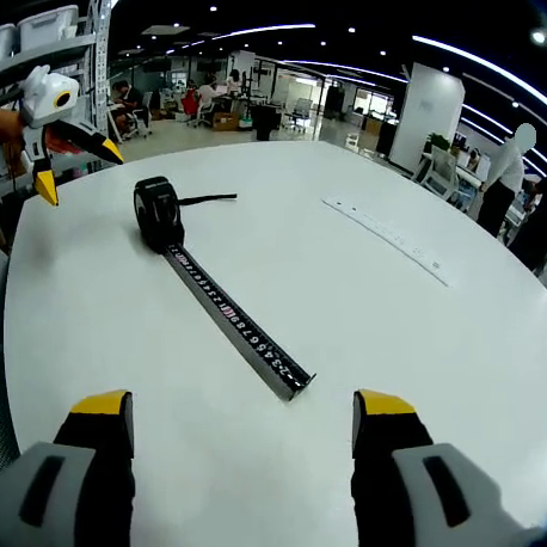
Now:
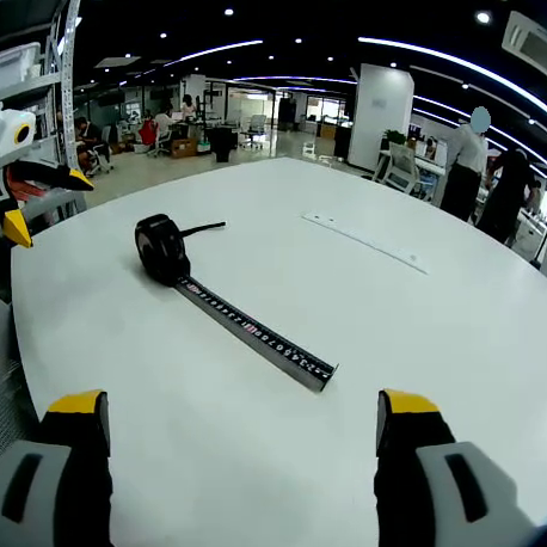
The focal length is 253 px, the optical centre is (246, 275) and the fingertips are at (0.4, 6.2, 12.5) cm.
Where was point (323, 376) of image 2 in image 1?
[295, 384]
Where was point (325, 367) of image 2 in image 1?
[301, 373]
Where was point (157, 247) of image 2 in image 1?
[149, 211]
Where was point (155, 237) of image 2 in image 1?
[149, 199]
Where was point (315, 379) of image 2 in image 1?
[285, 385]
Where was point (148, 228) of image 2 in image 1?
[143, 189]
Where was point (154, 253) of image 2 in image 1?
[147, 217]
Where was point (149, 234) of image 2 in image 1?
[144, 196]
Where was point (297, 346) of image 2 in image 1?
[274, 343]
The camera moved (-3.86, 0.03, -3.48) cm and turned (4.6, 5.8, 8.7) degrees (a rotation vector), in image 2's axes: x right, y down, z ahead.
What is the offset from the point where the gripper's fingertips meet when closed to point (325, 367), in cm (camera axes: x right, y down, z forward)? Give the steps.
Match in image 1: (301, 373)
Lens distortion: too large to triangulate
Depth ≈ 22.5 cm
Right of the camera ≈ 7.7 cm
Down from the camera ≈ 8.9 cm
From the fingertips = (right, down, depth) - fingertips = (7.7, 8.9, 22.5) - (0.4, 6.2, 12.5) = (7.3, 2.7, 10.0) cm
Is that point where the fingertips would close? no
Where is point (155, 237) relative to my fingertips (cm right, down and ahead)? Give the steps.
Match in image 1: (149, 199)
Lens distortion: too large to triangulate
Depth ≈ 30.2 cm
Right of the camera ≈ -11.4 cm
Down from the camera ≈ -4.8 cm
From the fingertips = (right, down, depth) - fingertips = (-11.4, -4.8, 30.2) - (0.4, 6.2, 12.5) = (-11.8, -11.0, 17.7) cm
Is that point where the fingertips would close? no
